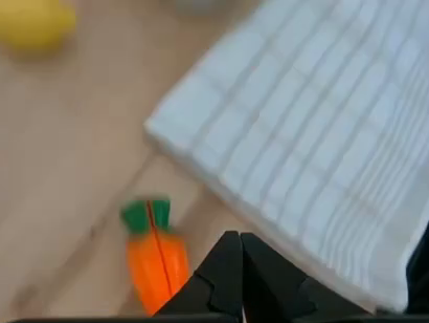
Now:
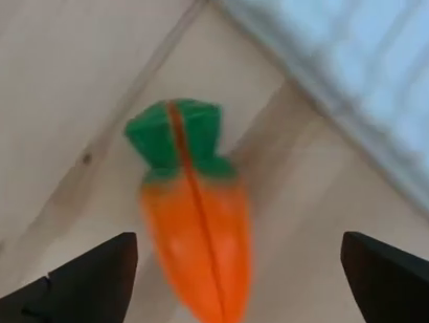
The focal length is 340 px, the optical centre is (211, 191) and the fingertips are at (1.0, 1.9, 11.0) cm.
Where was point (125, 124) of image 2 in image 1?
[116, 211]
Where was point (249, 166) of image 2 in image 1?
[186, 231]
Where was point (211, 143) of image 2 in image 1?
[167, 217]
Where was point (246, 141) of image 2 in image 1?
[183, 218]
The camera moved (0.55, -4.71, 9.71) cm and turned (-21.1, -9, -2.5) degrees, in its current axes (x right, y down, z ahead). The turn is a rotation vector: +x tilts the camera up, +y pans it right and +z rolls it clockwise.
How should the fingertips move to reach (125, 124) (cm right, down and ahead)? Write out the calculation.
Same point in image 1: (116, 211)
Lens distortion: small
With the camera's turn undone = (116, 211) rotated by (21.1, 9, 2.5) degrees = (171, 80)
Disparity in x = 171 - 125 = 46 px
Pixels from centre = 171 - 211 = -40 px
Depth = (focal length * move right - pixels from centre * move ahead) / disparity = (340 * 0.55 - (-40) * 9.71) / 46 = (187 - (-388.4)) / 46 = 575.4 / 46 = 12.5 cm
Right of the camera = (x - centre x) * depth / focal length = (125 - 211) * 12.5 / 340 = -3.2 cm
Down from the camera = (y - centre y) * depth / focal length = (124 - 191) * 12.5 / 340 = -2.5 cm
Offset = (right, down, depth) - fingertips = (-3.2, -2.5, 12.5) - (1.0, 1.9, 11.0) = (-4.2, -4.4, 1.5) cm
Between the fingers? no
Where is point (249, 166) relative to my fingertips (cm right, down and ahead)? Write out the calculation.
Same point in image 1: (186, 231)
Lens distortion: small
With the camera's turn undone = (186, 231) rotated by (21.1, 9, 2.5) degrees = (241, 104)
Disparity in y = 104 - 166 = -62 px
Pixels from centre = 104 - 191 = -87 px
Depth = (focal length * move down - pixels from centre * move ahead) / disparity = (340 * (-4.71) - (-87) * 9.71) / (-62) = (-1601.4 - (-844.77)) / (-62) = -756.63 / (-62) = 12.2 cm
Right of the camera = (x - centre x) * depth / focal length = (249 - 211) * 12.2 / 340 = 1.4 cm
Down from the camera = (y - centre y) * depth / focal length = (166 - 191) * 12.2 / 340 = -0.9 cm
Offset = (right, down, depth) - fingertips = (1.4, -0.9, 12.2) - (1.0, 1.9, 11.0) = (0.4, -2.8, 1.2) cm
Between the fingers? no
